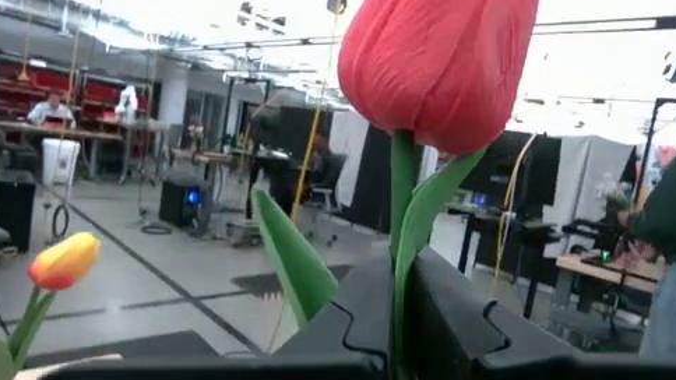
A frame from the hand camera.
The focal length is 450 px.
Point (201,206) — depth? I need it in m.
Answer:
5.170 meters
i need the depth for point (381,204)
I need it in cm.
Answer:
626.1 centimeters
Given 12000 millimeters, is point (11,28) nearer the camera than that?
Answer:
Yep
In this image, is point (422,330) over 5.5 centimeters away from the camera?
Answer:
Yep
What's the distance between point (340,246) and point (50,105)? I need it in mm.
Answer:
3786 millimeters
